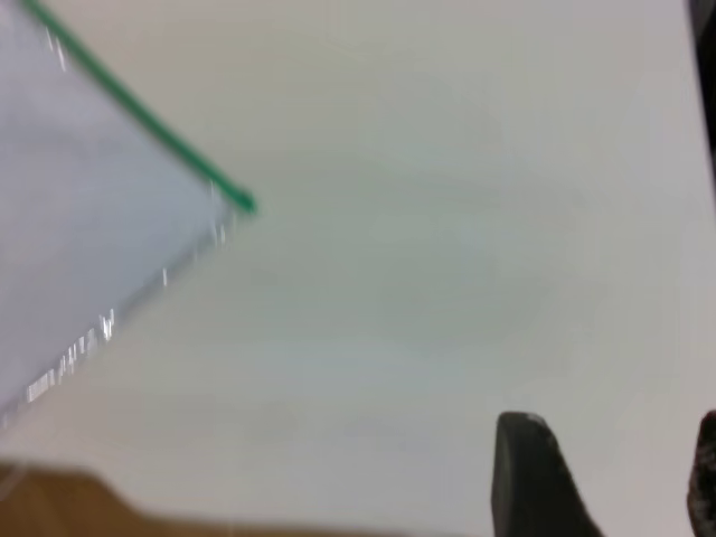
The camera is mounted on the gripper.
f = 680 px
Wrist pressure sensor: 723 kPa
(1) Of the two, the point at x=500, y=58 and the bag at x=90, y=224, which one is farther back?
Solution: The point at x=500, y=58
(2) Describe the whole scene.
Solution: A plain whitish surface fills most of the view. At the left is part of what looks like a clear plastic bag with a green strip along its edge, and something brown shows along the bottom left. Two black fingertips reach in at the bottom right, and there is a dark area at the top right corner.
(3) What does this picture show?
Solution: It shows a blurry close-up of a pale surface with part of a clear plastic item with a green strip at the left and dark gripper fingertips at the lower right.
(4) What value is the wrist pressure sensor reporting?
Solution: 723 kPa
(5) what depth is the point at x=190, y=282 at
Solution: Roughly 506 mm
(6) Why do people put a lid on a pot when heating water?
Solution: A lid keeps the heat in, so the water boils sooner.
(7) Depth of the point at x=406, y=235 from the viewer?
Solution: Roughly 529 mm
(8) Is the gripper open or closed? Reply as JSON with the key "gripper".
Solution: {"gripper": "open"}
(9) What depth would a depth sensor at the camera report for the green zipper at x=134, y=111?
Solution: Roughly 564 mm
